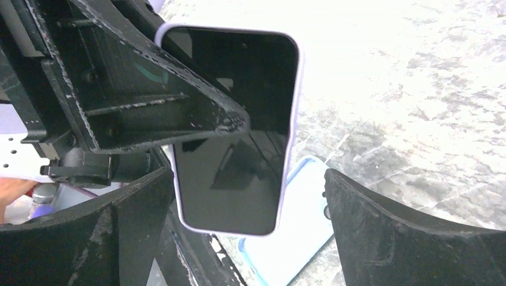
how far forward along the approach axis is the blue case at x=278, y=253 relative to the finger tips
I'd say 1 cm.
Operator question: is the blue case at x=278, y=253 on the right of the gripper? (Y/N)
Y
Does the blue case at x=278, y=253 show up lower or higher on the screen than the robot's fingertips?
The blue case at x=278, y=253 is lower in the picture.
